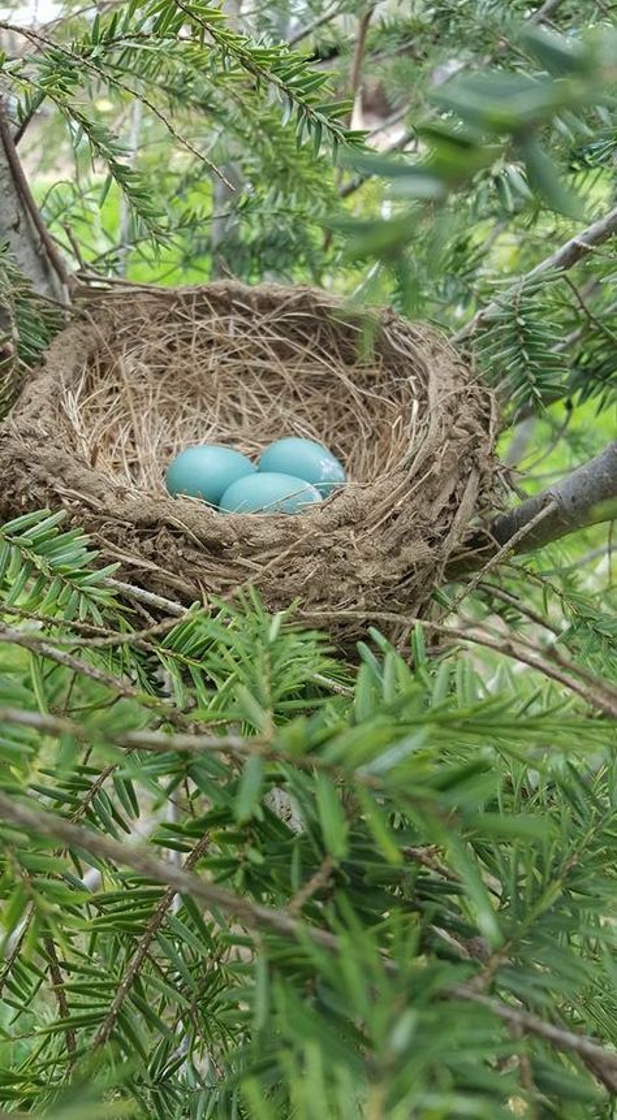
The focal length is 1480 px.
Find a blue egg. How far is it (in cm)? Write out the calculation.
Pixel: (268, 494)
Edge pixels: (221, 498), (319, 493)
Span in pixels = sqrt((319 - 221)^2 + (498 - 493)^2) = 98 px
Real span: about 3.1 cm
Distance from the camera = focal length * real span / span in pixels = 1480 * 3.1 / 98 = 46.8 cm
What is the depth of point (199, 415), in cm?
54.8
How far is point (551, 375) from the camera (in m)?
0.403
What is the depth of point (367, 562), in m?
0.393
